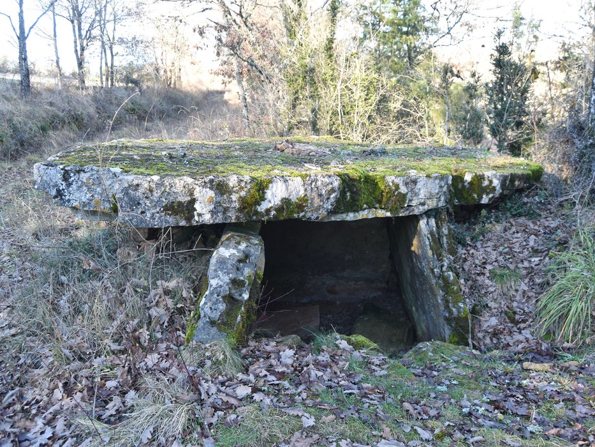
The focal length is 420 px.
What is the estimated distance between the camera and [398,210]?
14.5 feet

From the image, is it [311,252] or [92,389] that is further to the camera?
[311,252]

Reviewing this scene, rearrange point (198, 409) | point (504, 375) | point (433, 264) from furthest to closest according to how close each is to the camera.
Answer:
1. point (433, 264)
2. point (504, 375)
3. point (198, 409)

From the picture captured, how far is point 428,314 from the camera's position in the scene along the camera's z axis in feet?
15.5

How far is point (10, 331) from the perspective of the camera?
3447 millimetres

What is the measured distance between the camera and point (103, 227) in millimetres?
4692

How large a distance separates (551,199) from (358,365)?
350 centimetres

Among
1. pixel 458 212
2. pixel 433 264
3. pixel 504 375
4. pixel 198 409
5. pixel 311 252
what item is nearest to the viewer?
pixel 198 409

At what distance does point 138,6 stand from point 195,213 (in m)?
15.2

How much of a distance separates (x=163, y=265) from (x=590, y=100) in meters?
5.39

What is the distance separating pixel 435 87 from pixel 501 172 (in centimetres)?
788

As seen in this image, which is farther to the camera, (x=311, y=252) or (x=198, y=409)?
(x=311, y=252)

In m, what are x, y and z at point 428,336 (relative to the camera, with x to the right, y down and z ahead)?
(1.49, 1.29, 4.69)

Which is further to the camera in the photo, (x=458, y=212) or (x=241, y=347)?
(x=458, y=212)

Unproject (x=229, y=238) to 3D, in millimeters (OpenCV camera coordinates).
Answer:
(-634, 140, 3875)

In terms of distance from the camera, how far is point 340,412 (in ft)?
8.71

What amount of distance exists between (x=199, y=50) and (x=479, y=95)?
341 inches

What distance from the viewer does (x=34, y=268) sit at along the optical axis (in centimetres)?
420

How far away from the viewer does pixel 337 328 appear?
5.70 meters

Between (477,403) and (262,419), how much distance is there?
1483 millimetres

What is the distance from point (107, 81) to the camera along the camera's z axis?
58.0 ft

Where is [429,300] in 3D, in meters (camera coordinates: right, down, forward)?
(1.48, 0.86, 4.64)

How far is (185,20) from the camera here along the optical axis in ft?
39.1
